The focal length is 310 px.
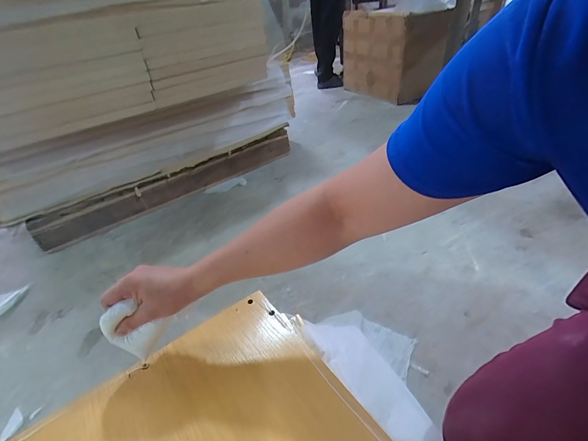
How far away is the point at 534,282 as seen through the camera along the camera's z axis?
0.731 meters

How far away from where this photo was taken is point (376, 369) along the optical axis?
1.590ft

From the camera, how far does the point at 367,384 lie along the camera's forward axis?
45.2 cm

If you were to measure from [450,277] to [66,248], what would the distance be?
116.8 centimetres

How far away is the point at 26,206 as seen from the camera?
3.124 feet

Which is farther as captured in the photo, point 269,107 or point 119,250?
point 269,107

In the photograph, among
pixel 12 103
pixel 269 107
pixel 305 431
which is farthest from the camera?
pixel 269 107

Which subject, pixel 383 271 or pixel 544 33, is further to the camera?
pixel 383 271

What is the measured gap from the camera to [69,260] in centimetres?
98.8

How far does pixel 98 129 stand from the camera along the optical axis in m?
0.931

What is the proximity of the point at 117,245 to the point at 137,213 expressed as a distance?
0.157 metres

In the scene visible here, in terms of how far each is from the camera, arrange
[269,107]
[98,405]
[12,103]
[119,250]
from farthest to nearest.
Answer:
[269,107] > [119,250] > [12,103] > [98,405]

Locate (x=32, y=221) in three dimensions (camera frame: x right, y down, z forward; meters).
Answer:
(-0.787, 0.004, 0.927)

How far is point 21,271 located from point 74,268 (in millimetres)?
184

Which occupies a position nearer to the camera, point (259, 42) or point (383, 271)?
point (383, 271)

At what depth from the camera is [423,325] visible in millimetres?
681

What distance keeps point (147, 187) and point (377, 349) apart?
89.9 cm

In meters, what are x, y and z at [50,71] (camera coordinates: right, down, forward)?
(-0.568, -0.347, 0.721)

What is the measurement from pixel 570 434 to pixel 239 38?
112.4 centimetres

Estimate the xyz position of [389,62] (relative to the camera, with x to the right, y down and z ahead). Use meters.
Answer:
(0.519, -0.859, 1.676)

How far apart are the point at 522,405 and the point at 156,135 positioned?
45.22 inches

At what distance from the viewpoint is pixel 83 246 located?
1.022 m

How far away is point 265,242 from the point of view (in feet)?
1.215
